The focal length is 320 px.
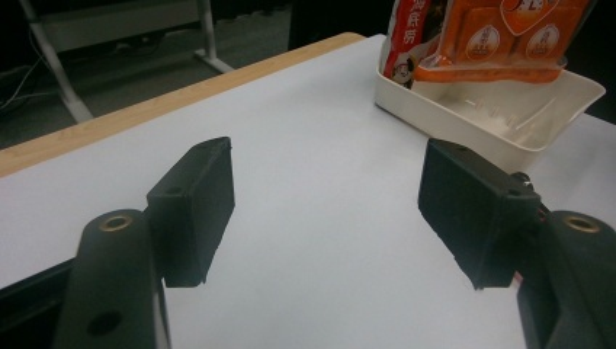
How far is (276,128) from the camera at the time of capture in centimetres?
40.2

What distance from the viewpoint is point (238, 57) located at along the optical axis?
6.495 ft

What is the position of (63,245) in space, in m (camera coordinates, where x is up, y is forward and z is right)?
(-0.059, 0.261, -0.204)

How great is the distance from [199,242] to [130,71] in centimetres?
202.9

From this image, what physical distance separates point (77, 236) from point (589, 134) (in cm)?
64.5

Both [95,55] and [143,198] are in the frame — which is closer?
[143,198]

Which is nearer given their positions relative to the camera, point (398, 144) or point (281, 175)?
point (281, 175)

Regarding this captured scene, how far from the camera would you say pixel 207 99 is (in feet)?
1.43

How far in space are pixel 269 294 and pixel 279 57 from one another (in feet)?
1.53

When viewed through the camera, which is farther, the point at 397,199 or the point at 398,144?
the point at 398,144

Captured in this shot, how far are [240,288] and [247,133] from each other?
0.20 m

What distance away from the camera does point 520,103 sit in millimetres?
424

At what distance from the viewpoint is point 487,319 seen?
0.25m

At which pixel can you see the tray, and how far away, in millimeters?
(501, 109), 444 millimeters

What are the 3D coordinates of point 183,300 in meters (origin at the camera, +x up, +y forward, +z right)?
(-0.095, 0.238, -0.094)

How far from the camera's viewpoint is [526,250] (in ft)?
0.24

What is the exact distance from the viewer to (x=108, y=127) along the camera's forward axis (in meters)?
0.40

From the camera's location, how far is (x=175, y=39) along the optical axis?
209.6cm
